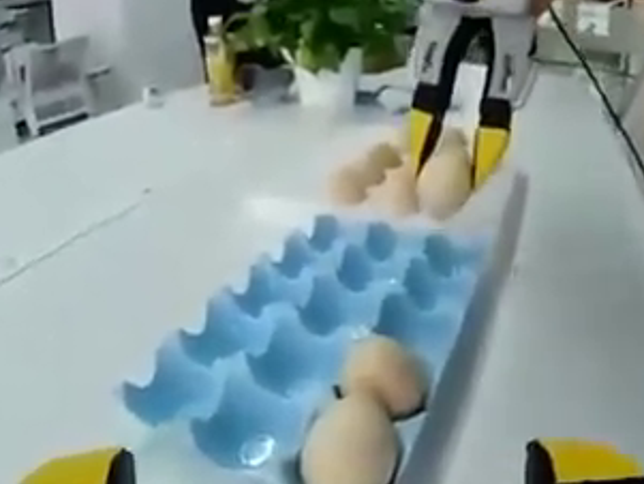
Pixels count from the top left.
Next, the distance between the spot at x=110, y=46 and the spot at x=18, y=448. (Unit: millimetres) Use a full sentence.
The direct distance between the spot at x=110, y=46 and the spot at x=18, y=448 works out to 3396 millimetres.
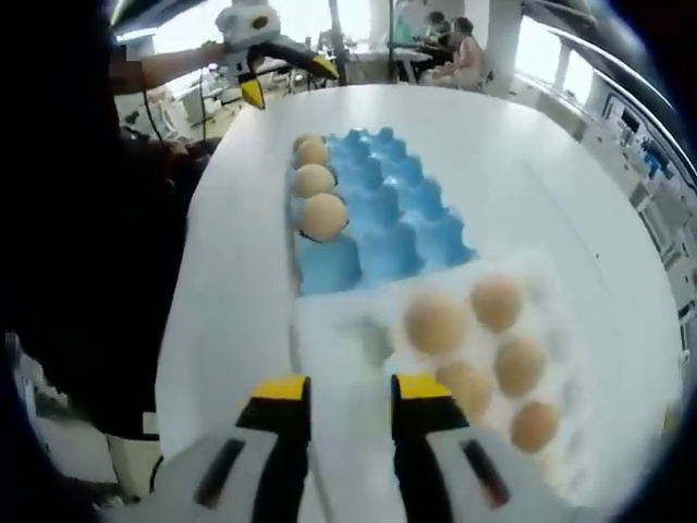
Next, the distance between the white tray at x=359, y=327 and the blue egg tray at x=392, y=218. (Unit: millimetres) Use a full sentence.
The direct distance between the white tray at x=359, y=327 and the blue egg tray at x=392, y=218 works out to 101 millimetres.
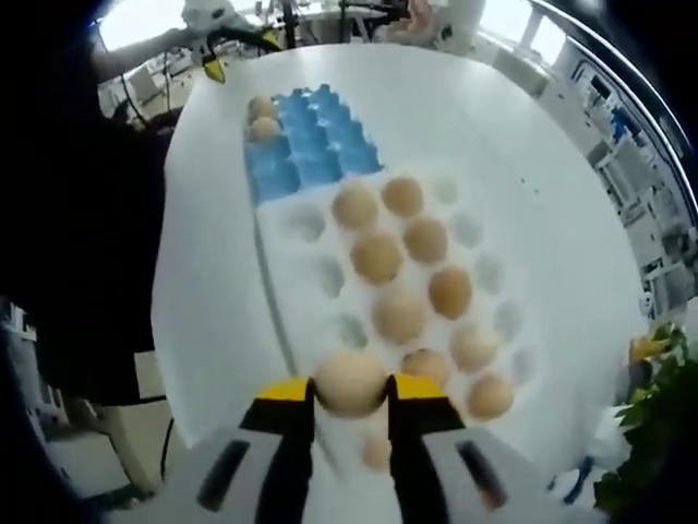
Next, the distance between the blue egg tray at x=311, y=153 and the white tray at x=273, y=286. (Unit: millimetres) Use a full sentence.
The direct distance between the blue egg tray at x=311, y=153 and the white tray at x=273, y=286 works out to 162 millimetres.
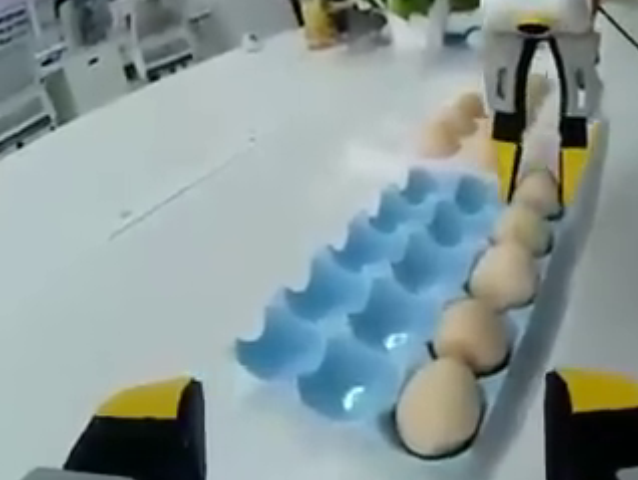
Next, the distance between the white table at x=53, y=276 and the spot at x=414, y=61. (Unit: millimetres) Use a full sentence.
The direct distance between the white table at x=53, y=276 and the spot at x=414, y=61 works out to 707 millimetres.
